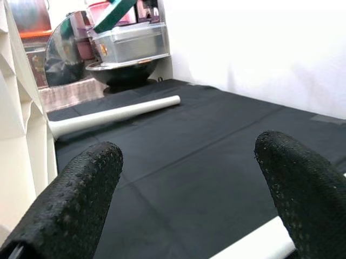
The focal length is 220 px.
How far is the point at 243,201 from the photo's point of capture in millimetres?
304

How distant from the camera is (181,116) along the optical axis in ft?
2.00

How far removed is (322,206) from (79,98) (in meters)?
1.37

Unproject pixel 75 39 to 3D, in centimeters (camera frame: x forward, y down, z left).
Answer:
(130.0, -51.6, 58.5)

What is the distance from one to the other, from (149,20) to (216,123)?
0.74 m

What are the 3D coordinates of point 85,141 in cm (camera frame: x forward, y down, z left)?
(54.0, 3.5, 21.8)

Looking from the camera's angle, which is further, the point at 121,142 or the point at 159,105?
the point at 159,105

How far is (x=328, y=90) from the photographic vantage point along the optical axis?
0.48 metres

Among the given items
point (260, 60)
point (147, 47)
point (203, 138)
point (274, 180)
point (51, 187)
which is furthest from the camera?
point (147, 47)

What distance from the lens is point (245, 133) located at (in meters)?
0.48

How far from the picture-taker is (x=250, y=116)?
55.2 cm

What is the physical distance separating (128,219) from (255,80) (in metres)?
0.53

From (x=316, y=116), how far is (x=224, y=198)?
1.125 feet

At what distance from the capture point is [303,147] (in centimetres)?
7.8

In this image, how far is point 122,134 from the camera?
555 millimetres

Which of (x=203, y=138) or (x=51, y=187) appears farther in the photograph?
(x=203, y=138)

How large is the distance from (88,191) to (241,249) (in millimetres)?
201

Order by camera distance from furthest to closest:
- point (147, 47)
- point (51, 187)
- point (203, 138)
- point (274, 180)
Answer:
1. point (147, 47)
2. point (203, 138)
3. point (274, 180)
4. point (51, 187)

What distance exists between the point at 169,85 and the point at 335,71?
22.67 inches

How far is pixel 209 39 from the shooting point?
2.553 feet

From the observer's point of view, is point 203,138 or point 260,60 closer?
point 203,138

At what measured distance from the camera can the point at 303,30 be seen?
49.2 centimetres

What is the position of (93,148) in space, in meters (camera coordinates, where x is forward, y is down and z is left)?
(0.085, 0.008, 0.031)
